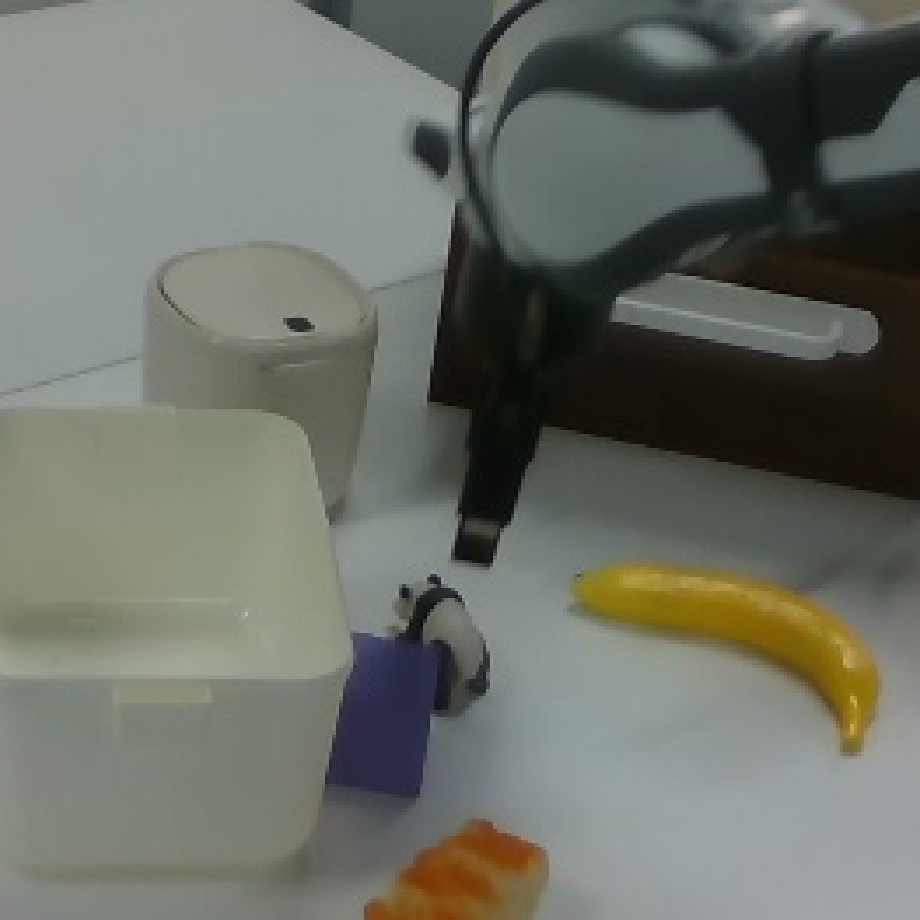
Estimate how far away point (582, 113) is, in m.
0.799
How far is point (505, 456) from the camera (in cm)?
100.1
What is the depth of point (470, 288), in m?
1.005
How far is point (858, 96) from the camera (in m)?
0.728
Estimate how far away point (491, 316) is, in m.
0.998
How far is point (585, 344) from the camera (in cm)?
100.5
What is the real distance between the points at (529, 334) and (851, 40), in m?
0.284
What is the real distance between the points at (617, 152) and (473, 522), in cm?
28.6
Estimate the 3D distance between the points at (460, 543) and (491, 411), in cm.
9.3
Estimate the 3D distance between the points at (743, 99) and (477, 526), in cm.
33.2
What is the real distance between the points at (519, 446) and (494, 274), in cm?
8.0
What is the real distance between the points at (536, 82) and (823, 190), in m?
0.126
